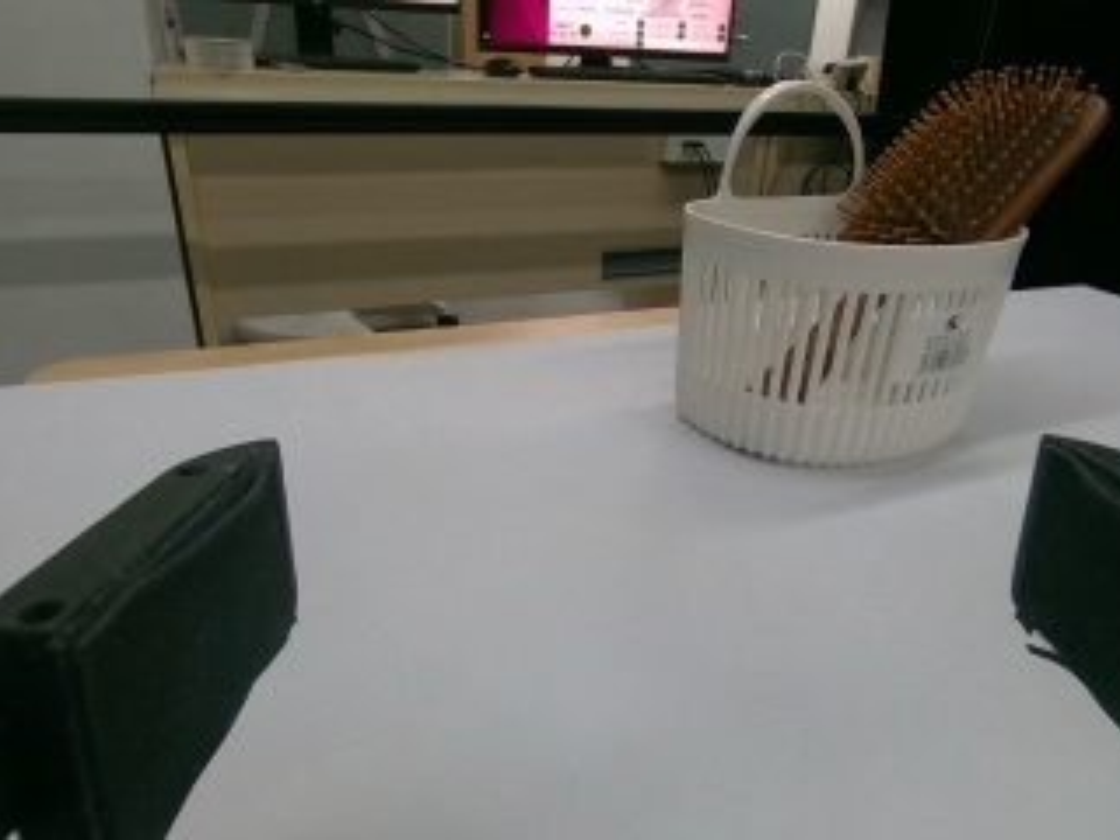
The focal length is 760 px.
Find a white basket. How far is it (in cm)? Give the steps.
Position in the image: (813, 397)
Edge pixels: (680, 296), (977, 363)
Span in pixels = √((977 − 680)² + (363 − 296)²) = 304 px
True span ≈ 13.3 cm
Distance = focal length × true span ÷ span in pixels = 760 × 13.3 ÷ 304 = 33.2 cm
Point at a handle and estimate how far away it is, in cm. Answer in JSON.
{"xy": [799, 85], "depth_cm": 36.4}
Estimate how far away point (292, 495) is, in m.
0.30
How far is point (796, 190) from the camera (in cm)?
157.9
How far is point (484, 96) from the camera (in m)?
1.34
